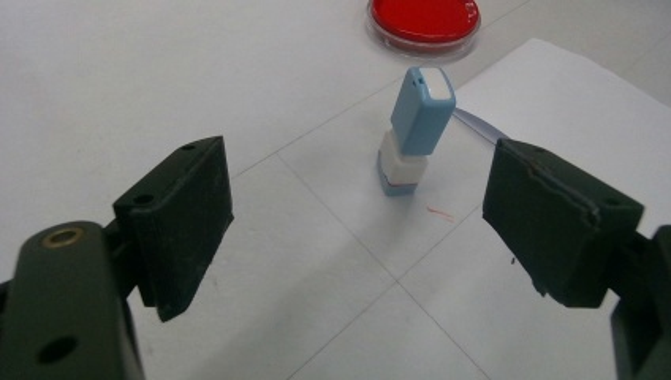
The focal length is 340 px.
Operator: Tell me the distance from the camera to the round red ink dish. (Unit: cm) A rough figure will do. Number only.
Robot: 23
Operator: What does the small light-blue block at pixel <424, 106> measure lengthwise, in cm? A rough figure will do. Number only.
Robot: 3
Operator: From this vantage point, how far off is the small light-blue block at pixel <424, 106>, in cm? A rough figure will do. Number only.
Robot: 13
